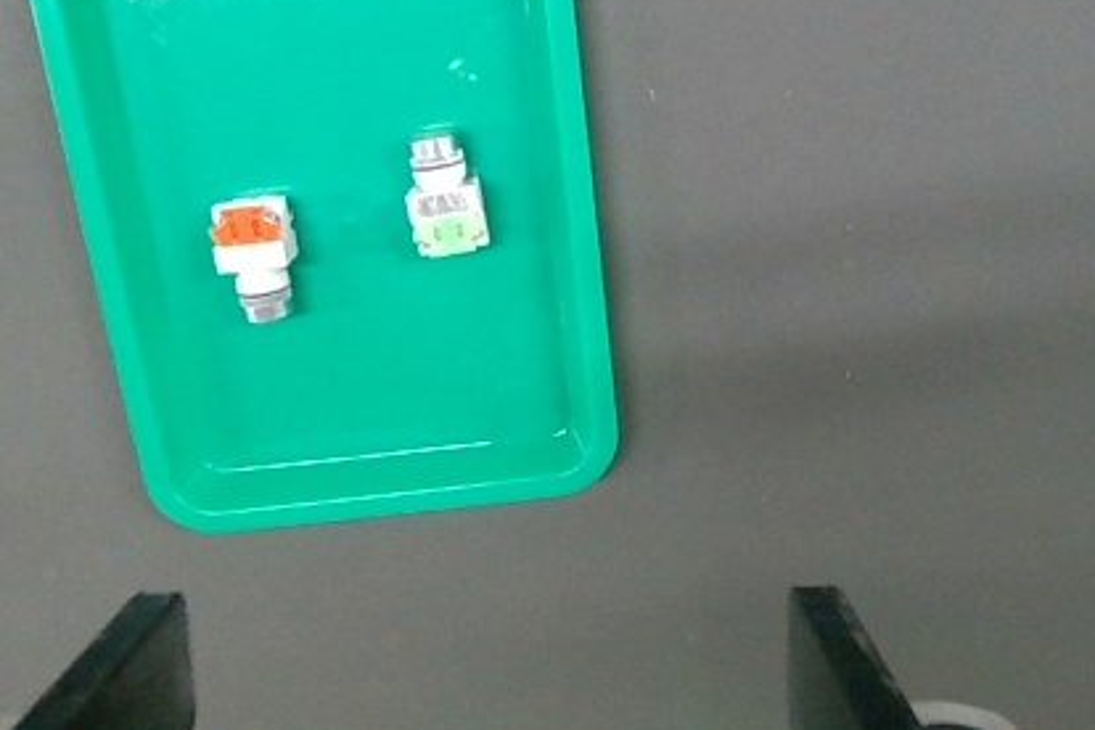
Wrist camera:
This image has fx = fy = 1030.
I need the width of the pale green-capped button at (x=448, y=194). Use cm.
3.8 centimetres
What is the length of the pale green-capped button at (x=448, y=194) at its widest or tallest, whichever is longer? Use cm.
6.4 centimetres
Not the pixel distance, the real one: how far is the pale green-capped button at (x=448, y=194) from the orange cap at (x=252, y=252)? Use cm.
10.7 centimetres
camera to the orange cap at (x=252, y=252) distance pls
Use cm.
53.1 centimetres
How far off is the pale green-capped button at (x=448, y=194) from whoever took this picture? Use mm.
524 millimetres
